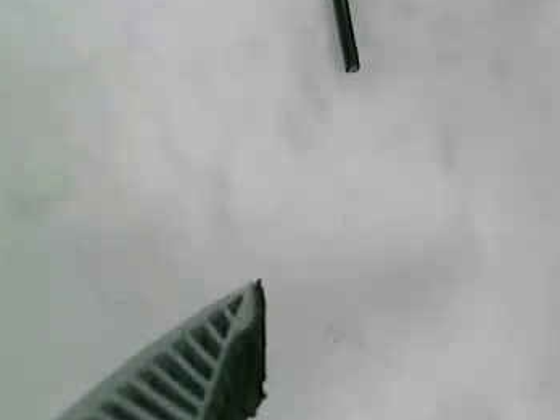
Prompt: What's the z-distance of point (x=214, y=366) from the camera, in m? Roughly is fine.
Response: It's about 0.10m away.

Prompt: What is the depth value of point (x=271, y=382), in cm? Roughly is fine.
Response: Depth: 17cm.

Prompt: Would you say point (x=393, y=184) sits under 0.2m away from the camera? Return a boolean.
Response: True

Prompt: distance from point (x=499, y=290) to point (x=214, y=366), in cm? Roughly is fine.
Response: Around 8cm, point to point.

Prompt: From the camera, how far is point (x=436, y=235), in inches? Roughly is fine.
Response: About 6in from the camera.

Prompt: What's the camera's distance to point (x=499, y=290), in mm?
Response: I'd estimate 158mm.

